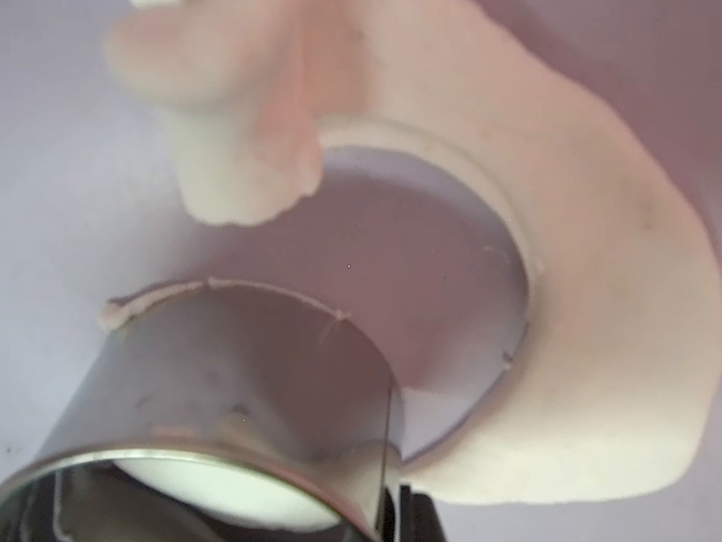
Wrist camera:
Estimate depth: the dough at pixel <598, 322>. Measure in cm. approximately 10.0 cm
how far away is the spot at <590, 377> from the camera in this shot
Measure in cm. approximately 10.8 cm
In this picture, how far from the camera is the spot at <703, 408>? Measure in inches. approximately 4.2 in
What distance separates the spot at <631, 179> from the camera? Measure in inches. approximately 3.3 in
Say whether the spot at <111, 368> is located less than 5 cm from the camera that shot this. no
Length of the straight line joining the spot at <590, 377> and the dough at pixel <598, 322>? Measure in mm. approximately 13 mm
